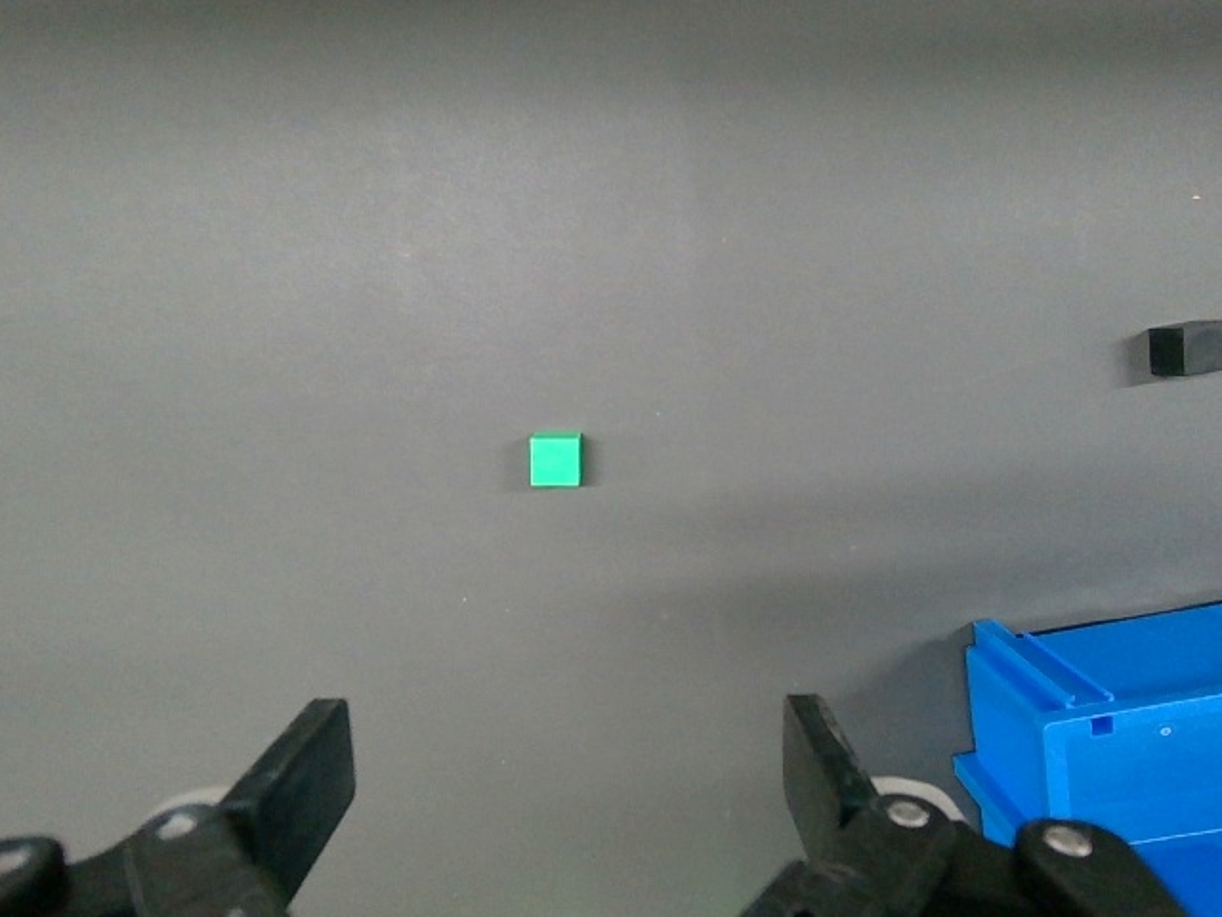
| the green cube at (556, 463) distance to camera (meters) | 0.53 |
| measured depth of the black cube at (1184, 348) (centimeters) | 52 |
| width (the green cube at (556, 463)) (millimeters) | 39 |
